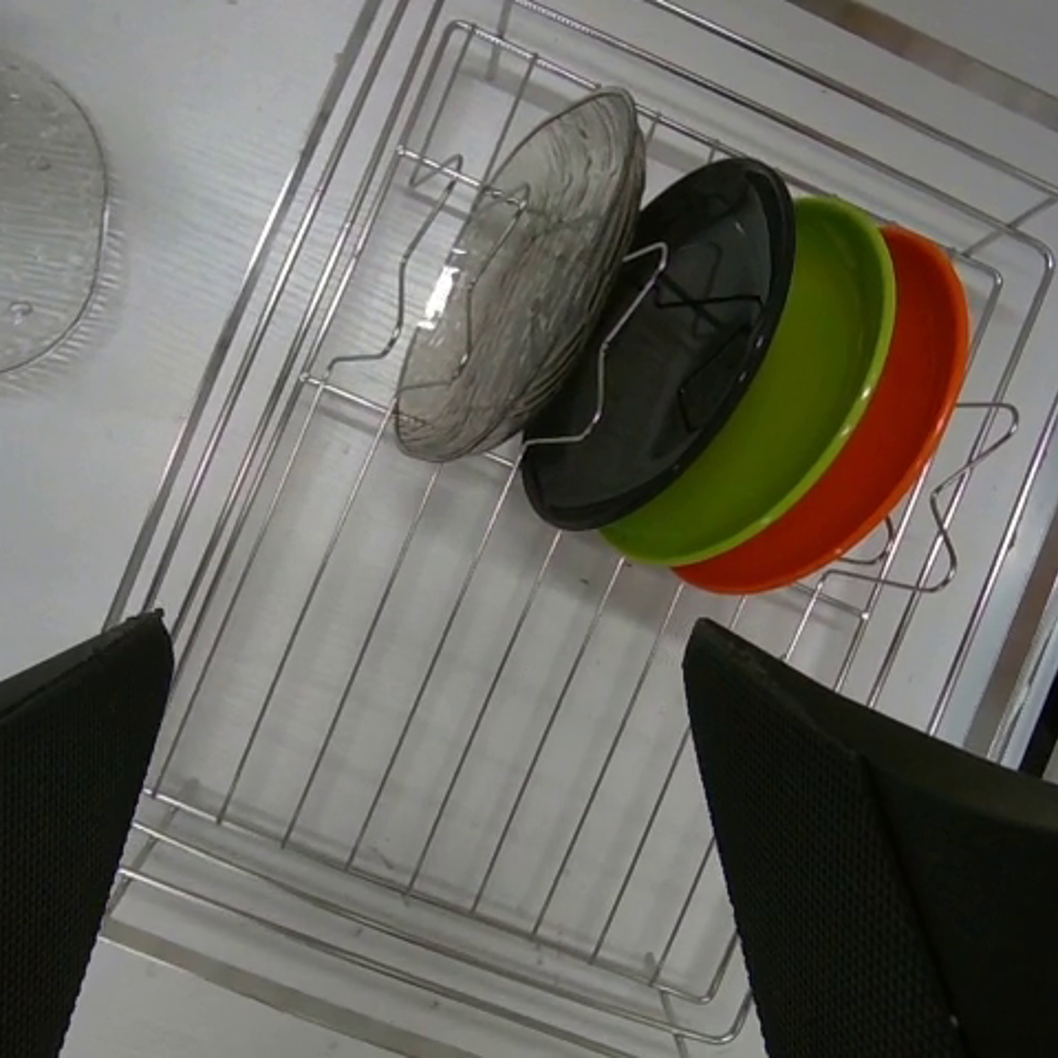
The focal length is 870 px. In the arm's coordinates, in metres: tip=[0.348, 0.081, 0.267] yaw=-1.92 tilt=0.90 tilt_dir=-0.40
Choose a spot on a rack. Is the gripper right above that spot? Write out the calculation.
Rack: at (424, 739)
Spot straight below the gripper: (413, 582)
Offset right in the image ≈ 0.005 m
Offset up in the image ≈ -0.074 m
Image right, in the arm's axes = (cos(yaw), sin(yaw)) = (cos(-1.92), sin(-1.92)) = (-0.342, -0.940)
Image up, in the arm's axes = (-sin(yaw), cos(yaw)) = (0.940, -0.342)
Move = offset right * image right + offset up * image up = 0.005 * (-0.342, -0.940) + (-0.074) * (0.940, -0.342) = (-0.071, 0.021) m
New position = tip + move = (0.348, 0.081) + (-0.071, 0.021) = (0.277, 0.102) m
Length of the move = sqrt((-0.071)^2 + 0.021^2) = 0.074 m
Lined up (within 0.02 m)? 0.074 >= 0.02, so no
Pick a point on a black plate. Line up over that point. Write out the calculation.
Black plate: at (684, 362)
Spot straight below the gripper: (413, 582)
Offset right in the image ≈ 0.092 m
Offset up in the image ≈ 0.080 m
Image right, in the arm's axes = (cos(yaw), sin(yaw)) = (cos(-1.92), sin(-1.92)) = (-0.342, -0.940)
Image up, in the arm's axes = (-sin(yaw), cos(yaw)) = (0.940, -0.342)
Move = offset right * image right + offset up * image up = 0.092 * (-0.342, -0.940) + 0.080 * (0.940, -0.342) = (0.044, -0.114) m
New position = tip + move = (0.348, 0.081) + (0.044, -0.114) = (0.392, -0.033) m
Length of the move = sqrt(0.044^2 + (-0.114)^2) = 0.122 m
Lined up to begin with (within 0.02 m)? 0.122 >= 0.02, so no
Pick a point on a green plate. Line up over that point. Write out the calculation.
Green plate: at (801, 408)
Spot straight below the gripper: (413, 582)
Offset right in the image ≈ 0.127 m
Offset up in the image ≈ 0.063 m
Image right, in the arm's axes = (cos(yaw), sin(yaw)) = (cos(-1.92), sin(-1.92)) = (-0.342, -0.940)
Image up, in the arm's axes = (-sin(yaw), cos(yaw)) = (0.940, -0.342)
Move = offset right * image right + offset up * image up = 0.127 * (-0.342, -0.940) + 0.063 * (0.940, -0.342) = (0.016, -0.141) m
New position = tip + move = (0.348, 0.081) + (0.016, -0.141) = (0.364, -0.060) m
Length of the move = sqrt(0.016^2 + (-0.141)^2) = 0.142 m
Lined up to begin with (within 0.02 m)? 0.142 >= 0.02, so no
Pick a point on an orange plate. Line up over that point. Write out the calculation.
Orange plate: at (893, 441)
Spot straight below the gripper: (413, 582)
Offset right in the image ≈ 0.152 m
Offset up in the image ≈ 0.051 m
Image right, in the arm's axes = (cos(yaw), sin(yaw)) = (cos(-1.92), sin(-1.92)) = (-0.342, -0.940)
Image up, in the arm's axes = (-sin(yaw), cos(yaw)) = (0.940, -0.342)
Move = offset right * image right + offset up * image up = 0.152 * (-0.342, -0.940) + 0.051 * (0.940, -0.342) = (-0.004, -0.160) m
New position = tip + move = (0.348, 0.081) + (-0.004, -0.160) = (0.344, -0.079) m
Length of the move = sqrt((-0.004)^2 + (-0.160)^2) = 0.160 m
Lined up to begin with (within 0.02 m)? 0.160 >= 0.02, so no
